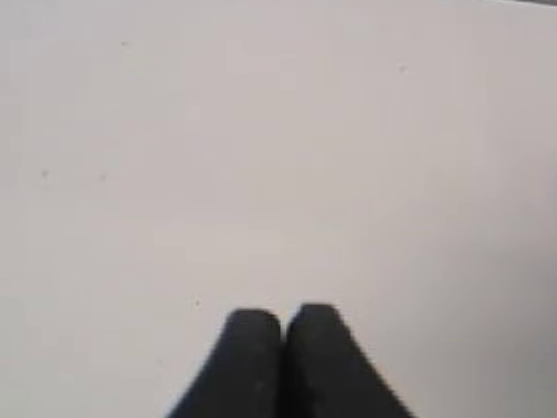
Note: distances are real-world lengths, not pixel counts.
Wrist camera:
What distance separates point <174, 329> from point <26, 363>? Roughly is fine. roughly 56 millimeters
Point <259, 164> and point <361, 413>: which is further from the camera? Point <259, 164> is the more distant one.
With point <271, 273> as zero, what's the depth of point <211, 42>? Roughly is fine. Close to 161 millimeters.
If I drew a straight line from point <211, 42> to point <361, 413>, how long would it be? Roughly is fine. About 500 millimeters apart.
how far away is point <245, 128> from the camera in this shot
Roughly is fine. Roughly 503 millimeters from the viewpoint.
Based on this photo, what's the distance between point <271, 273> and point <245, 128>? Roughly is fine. Around 113 millimeters.
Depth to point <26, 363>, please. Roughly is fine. That's 360 millimeters.
